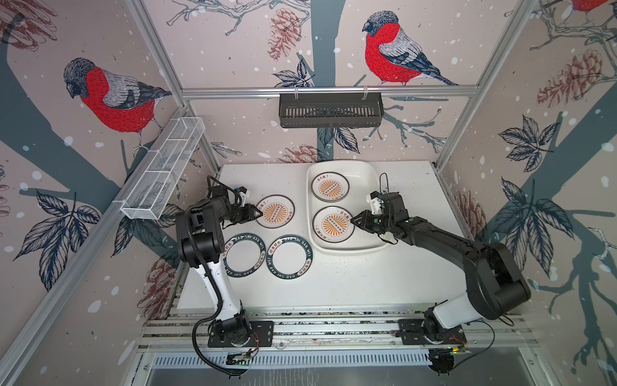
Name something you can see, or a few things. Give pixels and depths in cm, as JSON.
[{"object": "aluminium frame top bar", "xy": [187, 92], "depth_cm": 94.4}, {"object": "black hanging wire basket", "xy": [295, 110], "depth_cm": 95.6}]
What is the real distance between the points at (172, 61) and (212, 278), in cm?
79.8
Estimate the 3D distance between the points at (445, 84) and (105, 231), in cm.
123.2
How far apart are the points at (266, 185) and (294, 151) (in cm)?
22.7
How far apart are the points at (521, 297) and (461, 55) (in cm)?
82.3
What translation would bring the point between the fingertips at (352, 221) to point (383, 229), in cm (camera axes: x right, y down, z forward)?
8.3, 0.5, -12.9
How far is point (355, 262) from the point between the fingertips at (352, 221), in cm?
15.9
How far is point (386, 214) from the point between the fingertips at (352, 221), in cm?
18.3
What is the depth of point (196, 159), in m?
1.11
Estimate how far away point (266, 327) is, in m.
0.76
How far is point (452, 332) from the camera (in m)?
0.74
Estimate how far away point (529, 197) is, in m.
0.72
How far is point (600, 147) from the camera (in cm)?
53.2
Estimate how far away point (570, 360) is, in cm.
63.0
